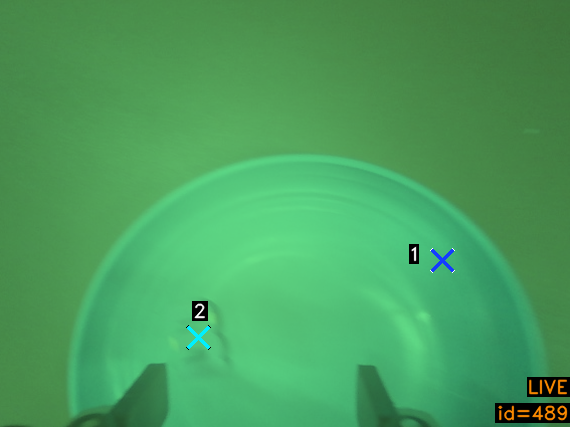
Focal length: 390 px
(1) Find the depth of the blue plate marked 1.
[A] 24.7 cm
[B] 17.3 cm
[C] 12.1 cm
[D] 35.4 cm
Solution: B
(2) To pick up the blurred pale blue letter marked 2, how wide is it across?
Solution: 2.5 cm
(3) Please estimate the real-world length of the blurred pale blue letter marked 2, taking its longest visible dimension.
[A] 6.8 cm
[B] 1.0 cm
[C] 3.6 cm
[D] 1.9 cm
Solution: C
